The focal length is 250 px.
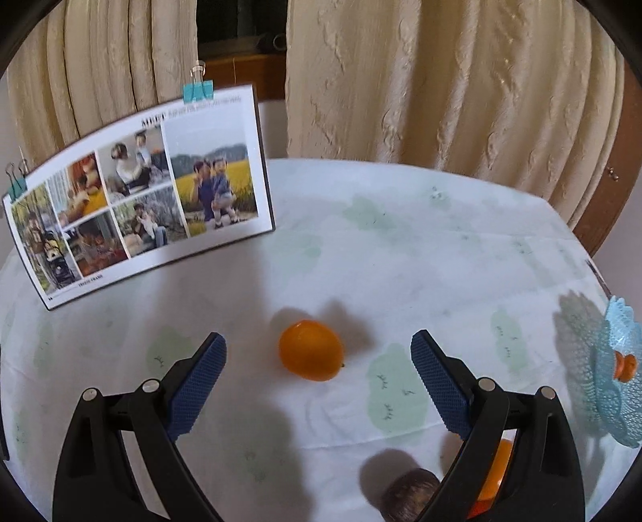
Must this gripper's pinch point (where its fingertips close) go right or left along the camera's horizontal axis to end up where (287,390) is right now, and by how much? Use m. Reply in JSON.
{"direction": "left", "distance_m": 0.020}

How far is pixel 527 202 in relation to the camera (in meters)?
0.337

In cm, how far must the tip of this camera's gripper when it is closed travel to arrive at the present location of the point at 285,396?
5.3

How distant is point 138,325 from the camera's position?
159 millimetres

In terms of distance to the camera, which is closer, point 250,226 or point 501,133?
point 250,226

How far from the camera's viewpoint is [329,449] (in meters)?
0.118

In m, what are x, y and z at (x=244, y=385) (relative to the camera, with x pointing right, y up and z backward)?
(-0.048, -0.078, -0.142)

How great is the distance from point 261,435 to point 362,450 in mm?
62

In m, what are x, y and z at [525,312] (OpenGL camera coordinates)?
(0.214, -0.049, -0.185)

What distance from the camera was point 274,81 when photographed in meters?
0.425

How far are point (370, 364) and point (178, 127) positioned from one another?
0.232 metres

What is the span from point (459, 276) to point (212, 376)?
8.68 inches

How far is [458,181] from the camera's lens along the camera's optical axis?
31.5 centimetres

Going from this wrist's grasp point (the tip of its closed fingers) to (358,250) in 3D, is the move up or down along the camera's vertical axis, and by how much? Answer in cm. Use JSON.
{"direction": "up", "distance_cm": 4.8}

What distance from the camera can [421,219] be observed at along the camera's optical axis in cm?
26.5

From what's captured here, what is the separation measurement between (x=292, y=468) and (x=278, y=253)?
0.567 ft

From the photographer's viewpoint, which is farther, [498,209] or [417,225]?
[498,209]

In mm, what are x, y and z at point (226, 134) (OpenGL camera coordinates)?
(-77, 108, -175)

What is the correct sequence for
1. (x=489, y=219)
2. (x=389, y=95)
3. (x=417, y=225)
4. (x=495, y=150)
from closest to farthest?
1. (x=417, y=225)
2. (x=489, y=219)
3. (x=389, y=95)
4. (x=495, y=150)

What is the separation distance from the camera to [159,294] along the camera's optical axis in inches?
7.12

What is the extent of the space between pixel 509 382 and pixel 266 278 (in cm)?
22.5

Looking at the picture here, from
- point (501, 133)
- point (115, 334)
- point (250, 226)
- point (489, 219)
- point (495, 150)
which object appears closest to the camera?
point (115, 334)

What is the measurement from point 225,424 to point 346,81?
0.545 meters

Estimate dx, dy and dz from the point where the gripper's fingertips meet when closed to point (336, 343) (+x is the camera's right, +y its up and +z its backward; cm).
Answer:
(1.1, -1.2, -1.0)

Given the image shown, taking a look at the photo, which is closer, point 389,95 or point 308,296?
point 308,296

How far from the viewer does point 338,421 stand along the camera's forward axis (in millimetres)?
131

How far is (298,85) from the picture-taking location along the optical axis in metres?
0.372
